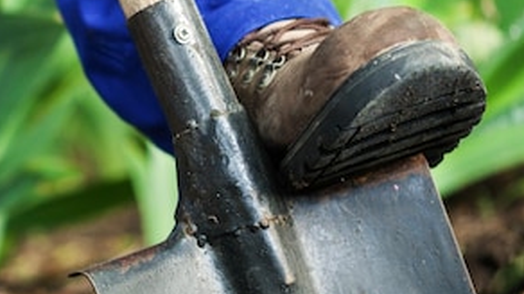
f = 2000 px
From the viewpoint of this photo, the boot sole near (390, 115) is 1.130 meters away.
